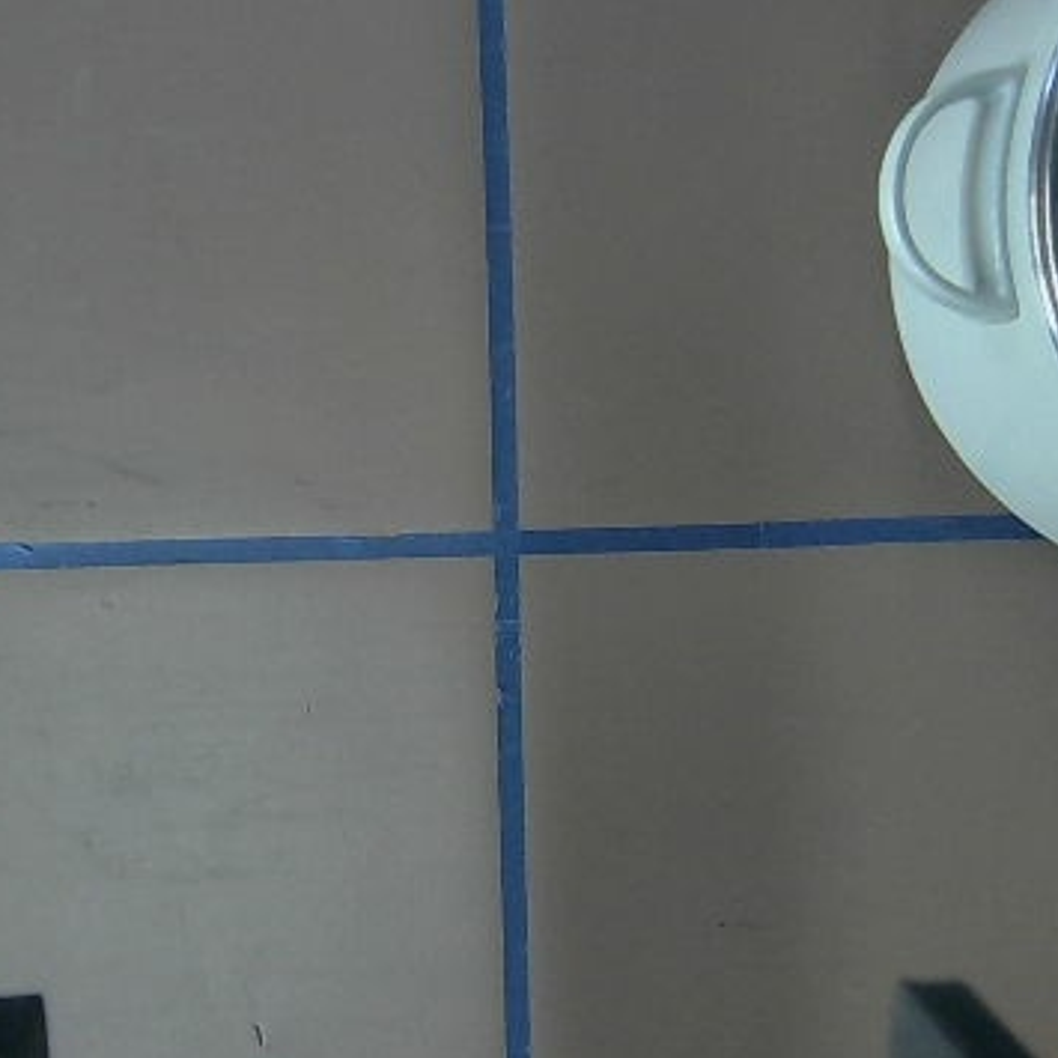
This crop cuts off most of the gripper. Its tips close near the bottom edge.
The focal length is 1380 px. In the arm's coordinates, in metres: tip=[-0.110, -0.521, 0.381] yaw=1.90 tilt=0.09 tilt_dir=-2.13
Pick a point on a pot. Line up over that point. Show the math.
Pot: pixel (999, 374)
Spot straight below the gripper: (441, 642)
Offset right in the picture ≈ 0.172 m
Offset up in the picture ≈ 0.095 m
Picture right, in the arm's axes = (cos(yaw), sin(yaw)) = (cos(1.90), sin(1.90)) = (-0.323, 0.946)
Picture up, in the arm's axes = (-sin(yaw), cos(yaw)) = (-0.946, -0.323)
Move = offset right * picture right + offset up * picture up = 0.172 * (-0.323, 0.946) + 0.095 * (-0.946, -0.323) = (-0.145, 0.132) m
New position = tip + move = (-0.110, -0.521) + (-0.145, 0.132) = (-0.255, -0.389) m
Length of the move = sqrt((-0.145)^2 + 0.132^2) = 0.196 m
Lined up before moving (within 0.02 m)? 0.196 >= 0.02, so no
